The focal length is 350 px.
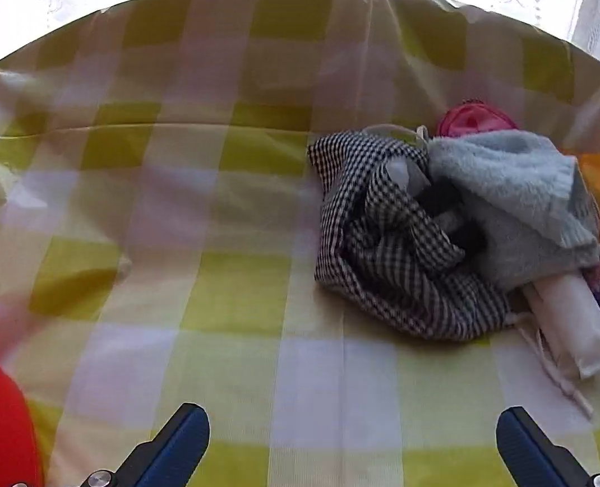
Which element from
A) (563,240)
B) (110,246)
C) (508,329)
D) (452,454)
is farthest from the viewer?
(110,246)

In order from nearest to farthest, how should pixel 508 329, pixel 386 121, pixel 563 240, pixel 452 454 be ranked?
pixel 452 454 → pixel 563 240 → pixel 508 329 → pixel 386 121

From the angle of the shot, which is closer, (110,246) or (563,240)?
(563,240)

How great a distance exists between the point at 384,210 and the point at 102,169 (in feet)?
0.657

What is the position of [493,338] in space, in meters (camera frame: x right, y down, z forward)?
(0.107, 0.050, 0.165)

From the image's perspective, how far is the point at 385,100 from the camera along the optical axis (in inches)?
9.00

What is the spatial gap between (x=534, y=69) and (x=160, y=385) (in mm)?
349

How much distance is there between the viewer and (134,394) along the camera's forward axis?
14.3 cm

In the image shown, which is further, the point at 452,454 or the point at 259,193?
the point at 259,193

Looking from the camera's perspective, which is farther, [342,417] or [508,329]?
[508,329]

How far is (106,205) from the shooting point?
0.710 feet

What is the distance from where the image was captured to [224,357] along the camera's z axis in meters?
0.160

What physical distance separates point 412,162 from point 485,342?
10.9 cm

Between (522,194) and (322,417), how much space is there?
15.5 centimetres

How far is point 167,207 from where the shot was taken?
0.219 m

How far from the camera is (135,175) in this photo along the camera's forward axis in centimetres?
22.2

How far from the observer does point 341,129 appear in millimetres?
235

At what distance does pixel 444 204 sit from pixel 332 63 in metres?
0.134

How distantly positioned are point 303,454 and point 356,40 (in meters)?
0.261

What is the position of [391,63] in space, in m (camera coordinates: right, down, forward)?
(0.060, -0.136, 0.223)

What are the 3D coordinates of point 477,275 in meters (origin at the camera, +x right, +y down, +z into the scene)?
(0.100, 0.016, 0.176)

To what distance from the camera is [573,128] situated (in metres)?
0.219

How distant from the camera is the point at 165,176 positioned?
0.731 ft
